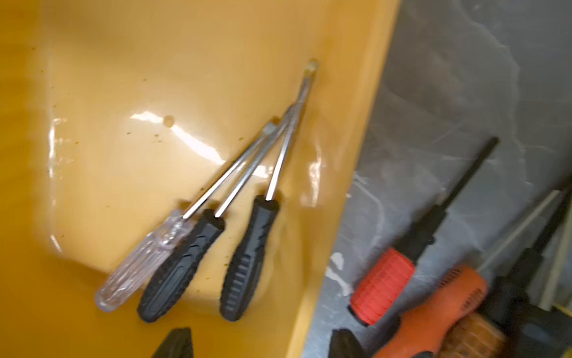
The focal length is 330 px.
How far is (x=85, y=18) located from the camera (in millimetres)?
152

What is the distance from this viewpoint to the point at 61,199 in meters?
0.179

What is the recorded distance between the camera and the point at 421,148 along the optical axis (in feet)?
0.651

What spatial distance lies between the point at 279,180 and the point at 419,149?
3.26 inches

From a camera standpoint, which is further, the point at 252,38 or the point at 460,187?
the point at 460,187

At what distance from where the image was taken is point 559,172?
0.195m

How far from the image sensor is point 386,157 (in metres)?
0.200

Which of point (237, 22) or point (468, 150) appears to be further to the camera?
point (468, 150)

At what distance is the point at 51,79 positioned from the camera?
0.159m

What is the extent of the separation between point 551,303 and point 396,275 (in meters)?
0.078

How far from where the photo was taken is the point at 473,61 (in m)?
0.194

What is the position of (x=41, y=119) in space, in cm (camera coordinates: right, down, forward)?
(-13.2, -3.0, 16.2)

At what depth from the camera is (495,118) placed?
0.195 m

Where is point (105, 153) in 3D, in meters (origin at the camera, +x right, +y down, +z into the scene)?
(-0.102, -0.013, 0.175)

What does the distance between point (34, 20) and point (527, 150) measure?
26.5 centimetres

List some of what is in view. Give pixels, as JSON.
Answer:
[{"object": "clear handle", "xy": [144, 266]}]

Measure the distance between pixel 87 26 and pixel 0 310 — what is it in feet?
0.464

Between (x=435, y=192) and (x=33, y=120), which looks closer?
(x=33, y=120)
